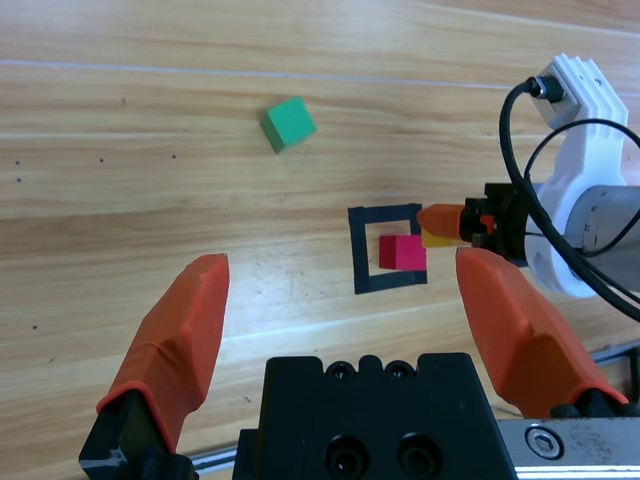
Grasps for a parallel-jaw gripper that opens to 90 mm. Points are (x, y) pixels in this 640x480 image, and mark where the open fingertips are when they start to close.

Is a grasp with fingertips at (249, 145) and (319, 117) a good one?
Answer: Yes

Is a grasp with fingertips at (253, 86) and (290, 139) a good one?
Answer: No

